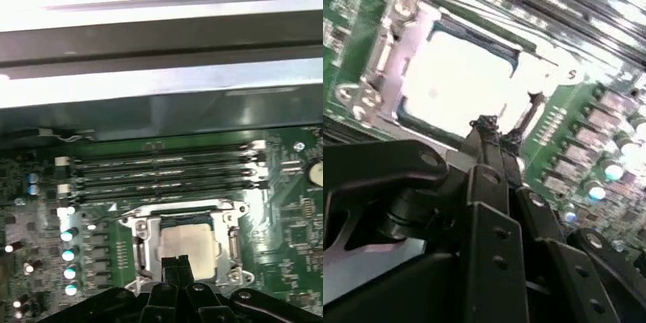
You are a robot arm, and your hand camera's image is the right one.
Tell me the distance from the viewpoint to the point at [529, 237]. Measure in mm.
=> Approximately 107 millimetres.
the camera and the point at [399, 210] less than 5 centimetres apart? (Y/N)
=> N
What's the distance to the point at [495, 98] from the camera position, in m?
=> Its depth is about 0.196 metres.
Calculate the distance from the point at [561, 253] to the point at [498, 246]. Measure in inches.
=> I get 0.7 inches.
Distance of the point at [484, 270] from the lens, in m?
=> 0.077 metres or so.
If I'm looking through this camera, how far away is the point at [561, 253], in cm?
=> The camera is 9.7 centimetres from the point at [561, 253].
